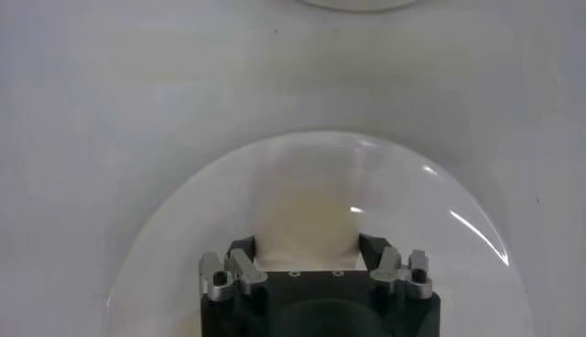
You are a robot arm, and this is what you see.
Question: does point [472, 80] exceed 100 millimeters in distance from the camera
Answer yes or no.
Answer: Yes

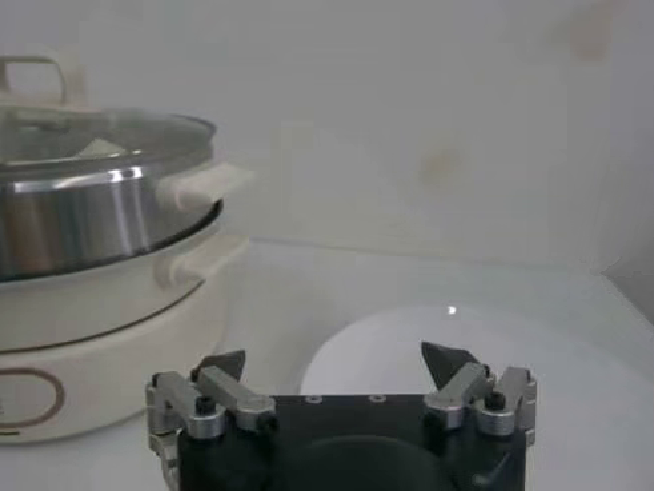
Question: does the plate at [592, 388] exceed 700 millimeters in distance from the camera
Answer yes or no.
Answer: No

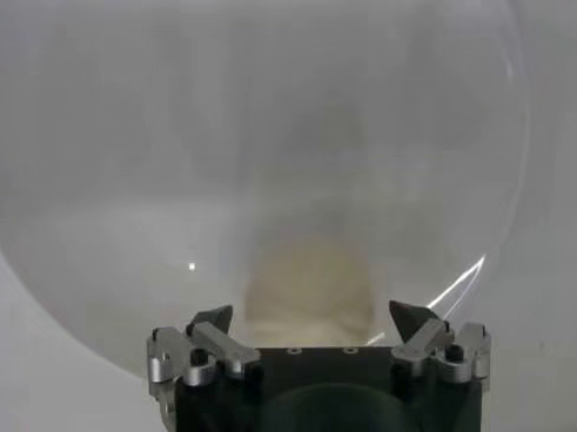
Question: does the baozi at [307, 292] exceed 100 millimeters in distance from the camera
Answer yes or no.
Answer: Yes

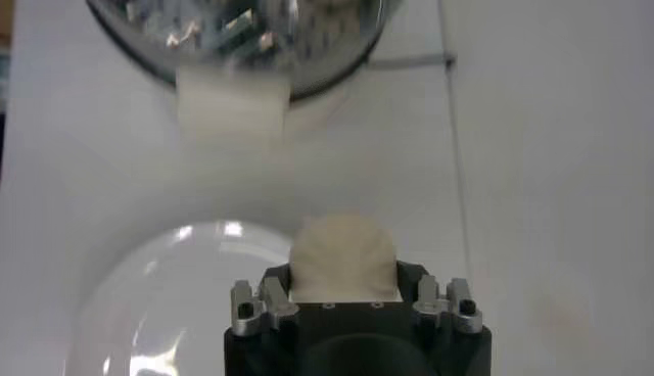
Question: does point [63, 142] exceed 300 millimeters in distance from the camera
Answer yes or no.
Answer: Yes

